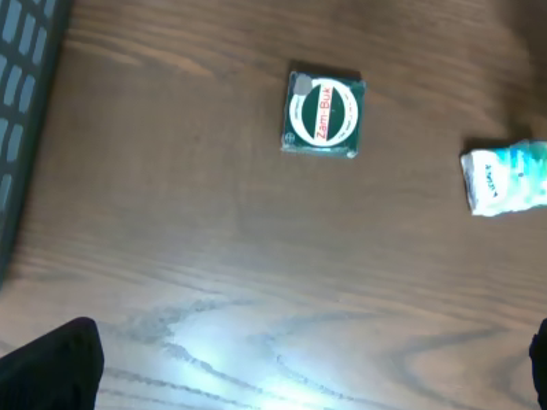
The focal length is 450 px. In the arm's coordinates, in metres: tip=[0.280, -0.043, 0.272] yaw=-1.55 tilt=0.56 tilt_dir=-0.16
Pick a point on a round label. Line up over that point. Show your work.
Round label: at (321, 114)
Where the gripper would land: (274, 259)
Offset right in the image ≈ 0.035 m
Offset up in the image ≈ 0.118 m
Image right, in the arm's axes = (cos(yaw), sin(yaw)) = (cos(-1.55), sin(-1.55)) = (0.021, -1.000)
Image up, in the arm's axes = (-sin(yaw), cos(yaw)) = (1.000, 0.021)
Move = offset right × image right + offset up × image up = 0.035 × (0.021, -1.000) + 0.118 × (1.000, 0.021) = (0.119, -0.033) m
Target = tip + move = (0.280, -0.043) + (0.119, -0.033) = (0.399, -0.076) m
Distance to move = √(0.119² + (-0.033)²) = 0.123 m
Lined up before the move (within 0.02 m)? 0.123 ≥ 0.02, so no
